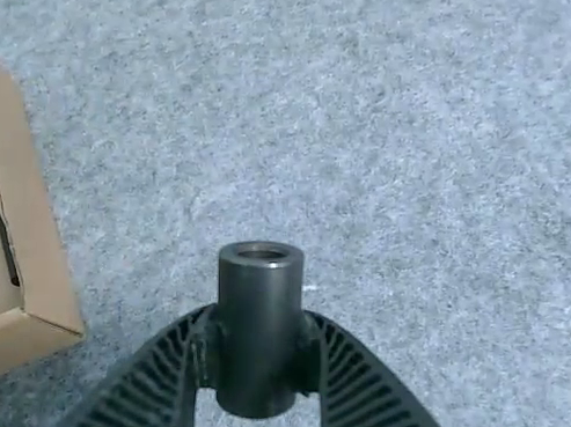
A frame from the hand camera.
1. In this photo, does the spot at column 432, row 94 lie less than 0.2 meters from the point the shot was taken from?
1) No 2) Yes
1
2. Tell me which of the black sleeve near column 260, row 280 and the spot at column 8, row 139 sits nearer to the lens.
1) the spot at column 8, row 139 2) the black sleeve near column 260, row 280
2
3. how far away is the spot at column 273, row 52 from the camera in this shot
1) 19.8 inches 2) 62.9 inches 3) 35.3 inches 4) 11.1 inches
4
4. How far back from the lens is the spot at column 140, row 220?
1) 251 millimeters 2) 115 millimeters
1
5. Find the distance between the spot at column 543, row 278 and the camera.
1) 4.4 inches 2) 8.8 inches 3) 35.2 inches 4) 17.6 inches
2
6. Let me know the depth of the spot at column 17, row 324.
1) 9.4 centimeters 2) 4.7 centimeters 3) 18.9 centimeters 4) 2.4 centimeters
3
